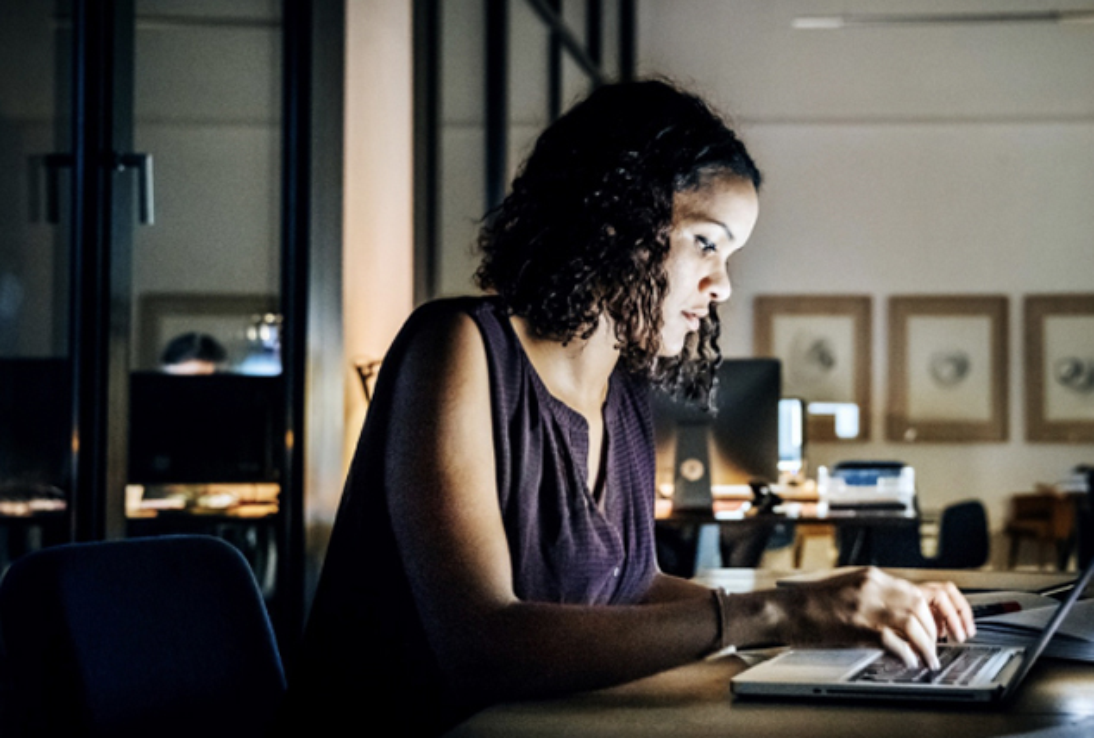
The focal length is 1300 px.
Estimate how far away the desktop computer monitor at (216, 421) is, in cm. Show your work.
Endpoints: (129, 428), (284, 427)
Real size ≈ 39.1 cm
Size in pixels = √((284 − 129)² + (428 − 427)²) = 155 px
Depth = focal length × real size ÷ size in pixels = 1300 × 39.1 ÷ 155 = 327.9 cm
